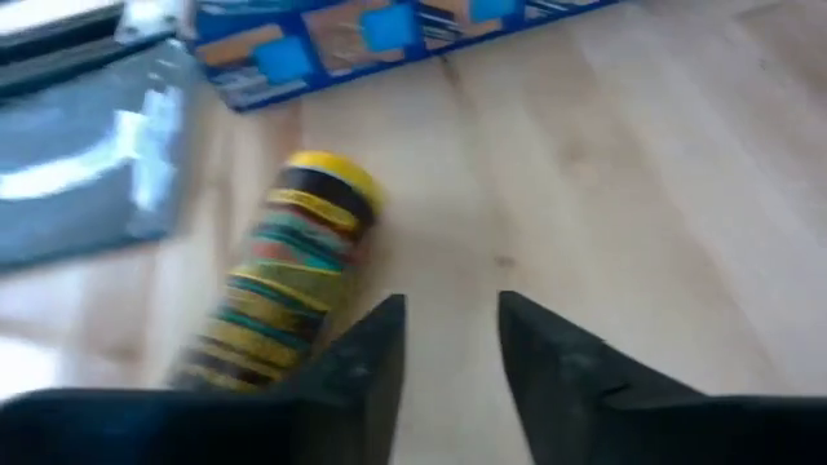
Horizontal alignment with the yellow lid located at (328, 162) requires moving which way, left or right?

Left

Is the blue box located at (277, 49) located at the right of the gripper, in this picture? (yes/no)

No

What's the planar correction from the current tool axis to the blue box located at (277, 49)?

9.3 cm left / 7.5 cm up

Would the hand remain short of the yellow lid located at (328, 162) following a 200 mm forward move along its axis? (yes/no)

No

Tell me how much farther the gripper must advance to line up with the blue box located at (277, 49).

~17.3 cm

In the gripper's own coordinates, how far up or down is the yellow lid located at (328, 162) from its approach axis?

2.4 cm up

